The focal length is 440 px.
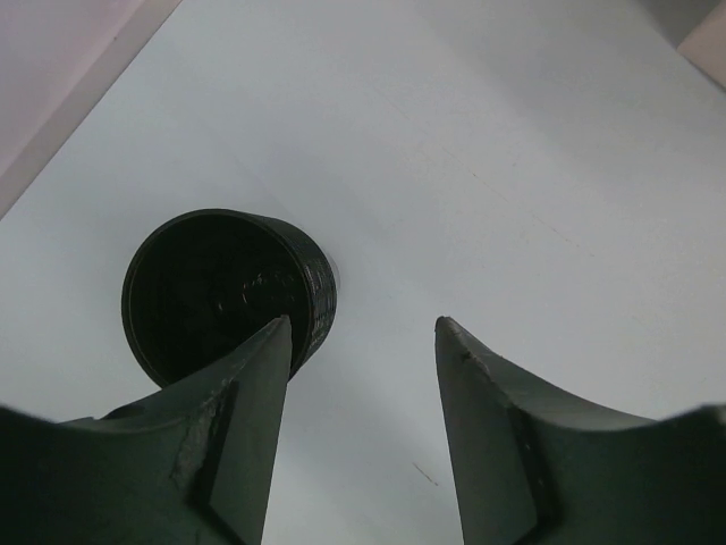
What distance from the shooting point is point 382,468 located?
0.338m

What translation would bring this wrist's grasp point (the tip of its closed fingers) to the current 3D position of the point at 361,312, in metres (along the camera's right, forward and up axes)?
(-0.002, 0.182, -0.010)

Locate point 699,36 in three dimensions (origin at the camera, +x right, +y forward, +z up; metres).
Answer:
(0.214, 0.284, 0.154)

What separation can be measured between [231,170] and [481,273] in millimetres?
201

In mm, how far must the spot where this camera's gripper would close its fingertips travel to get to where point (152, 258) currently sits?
114

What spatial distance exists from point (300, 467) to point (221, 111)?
10.96 inches

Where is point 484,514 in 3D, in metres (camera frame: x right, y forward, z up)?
(0.024, 0.091, -0.049)

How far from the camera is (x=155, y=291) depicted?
21.5 centimetres

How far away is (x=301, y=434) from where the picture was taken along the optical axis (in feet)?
1.123

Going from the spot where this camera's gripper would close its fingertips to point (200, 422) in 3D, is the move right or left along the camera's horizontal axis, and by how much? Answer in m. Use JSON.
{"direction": "left", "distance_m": 0.025}

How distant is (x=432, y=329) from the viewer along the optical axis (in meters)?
0.327

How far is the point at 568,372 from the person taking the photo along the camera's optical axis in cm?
32.0

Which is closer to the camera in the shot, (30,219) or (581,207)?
(581,207)

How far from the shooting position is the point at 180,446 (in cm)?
6.3

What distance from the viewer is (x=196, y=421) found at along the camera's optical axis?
0.227ft

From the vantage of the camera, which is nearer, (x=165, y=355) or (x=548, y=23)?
(x=165, y=355)

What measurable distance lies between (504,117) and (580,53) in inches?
2.60

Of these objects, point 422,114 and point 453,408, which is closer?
point 453,408

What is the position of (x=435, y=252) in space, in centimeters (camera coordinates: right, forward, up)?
(5.0, 32.3, 1.7)

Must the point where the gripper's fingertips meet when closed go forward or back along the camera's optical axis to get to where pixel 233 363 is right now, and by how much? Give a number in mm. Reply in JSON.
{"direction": "back", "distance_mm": 47}

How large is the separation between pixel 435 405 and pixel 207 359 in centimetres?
17.4

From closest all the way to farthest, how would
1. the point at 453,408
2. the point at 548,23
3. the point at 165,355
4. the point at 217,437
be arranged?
the point at 217,437, the point at 453,408, the point at 165,355, the point at 548,23

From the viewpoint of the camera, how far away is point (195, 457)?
2.67 inches

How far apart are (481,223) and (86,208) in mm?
306

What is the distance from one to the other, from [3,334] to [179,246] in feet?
0.859

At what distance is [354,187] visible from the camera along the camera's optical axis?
32.5 centimetres

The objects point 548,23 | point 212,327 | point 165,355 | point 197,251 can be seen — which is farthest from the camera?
point 548,23
